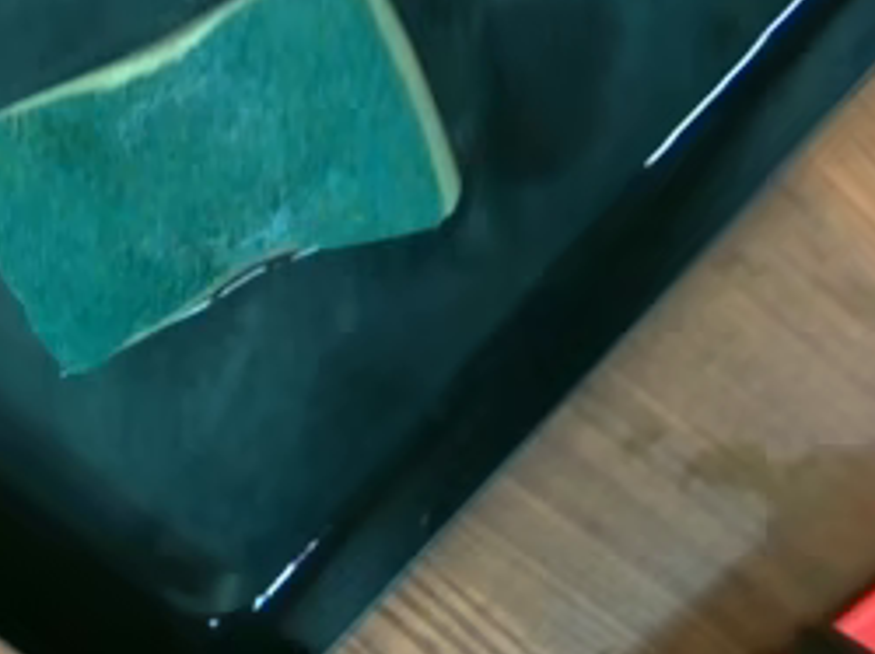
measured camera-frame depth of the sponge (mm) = 220
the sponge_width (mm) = 48
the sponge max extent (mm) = 91
